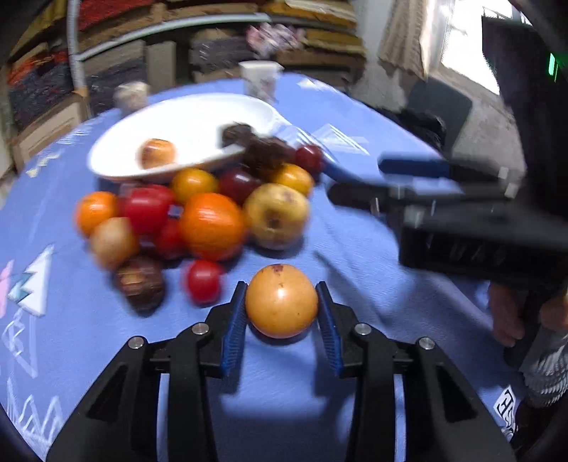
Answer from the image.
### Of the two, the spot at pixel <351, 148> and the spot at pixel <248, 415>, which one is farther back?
spot at pixel <351, 148>

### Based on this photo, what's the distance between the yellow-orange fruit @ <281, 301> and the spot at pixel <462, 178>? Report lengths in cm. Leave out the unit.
14.3

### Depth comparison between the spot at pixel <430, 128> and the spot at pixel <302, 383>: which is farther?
spot at pixel <430, 128>

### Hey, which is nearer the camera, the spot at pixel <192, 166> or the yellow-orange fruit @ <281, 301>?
yellow-orange fruit @ <281, 301>

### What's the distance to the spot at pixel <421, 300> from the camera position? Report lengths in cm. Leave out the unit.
14.0

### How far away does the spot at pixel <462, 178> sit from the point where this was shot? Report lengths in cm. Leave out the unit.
10.8

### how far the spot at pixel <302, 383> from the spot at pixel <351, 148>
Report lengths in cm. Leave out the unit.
27.9

